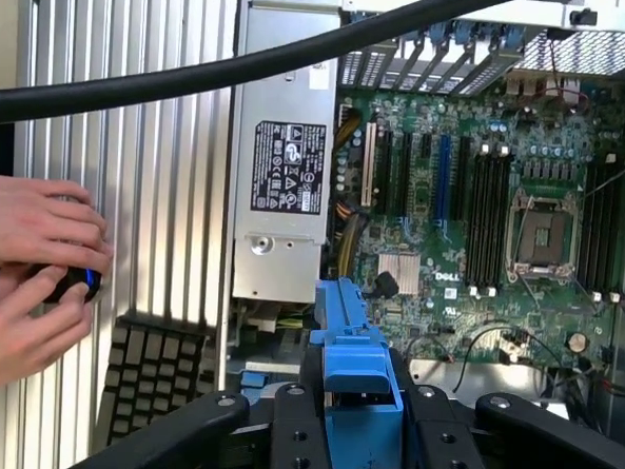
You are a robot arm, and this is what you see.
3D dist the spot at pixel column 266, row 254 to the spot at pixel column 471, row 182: 26.3cm
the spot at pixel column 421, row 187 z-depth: 45.0cm
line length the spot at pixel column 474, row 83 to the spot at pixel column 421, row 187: 11.4cm
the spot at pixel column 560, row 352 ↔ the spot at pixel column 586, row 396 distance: 6.4cm
